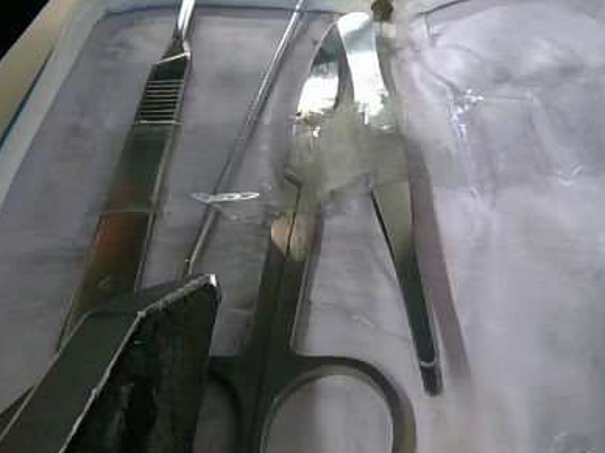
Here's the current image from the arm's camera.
Tell me the distance from the viewpoint to the point at [194, 140]. 14.1cm.
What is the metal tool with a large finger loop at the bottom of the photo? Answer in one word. Scissors
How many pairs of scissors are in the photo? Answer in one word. One
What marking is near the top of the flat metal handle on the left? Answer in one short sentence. It has a row of parallel ridges running across it.
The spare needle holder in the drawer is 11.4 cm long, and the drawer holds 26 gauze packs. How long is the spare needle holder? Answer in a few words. 11.4 cm
Work out how far the point at [222, 249] is from the camera's viewpoint. 11.6cm.
What's the camera's distance to the scissors at [284, 271]? 11.0cm.
